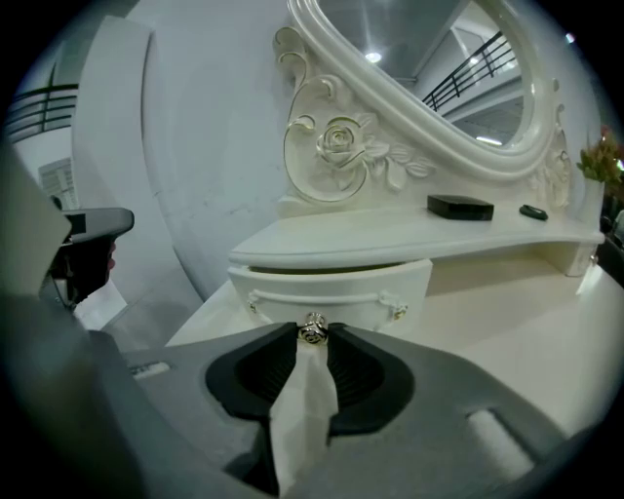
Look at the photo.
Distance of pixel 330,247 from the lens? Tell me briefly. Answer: The z-distance from the camera to pixel 330,247 is 4.4 inches.
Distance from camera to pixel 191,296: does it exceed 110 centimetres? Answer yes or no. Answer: no
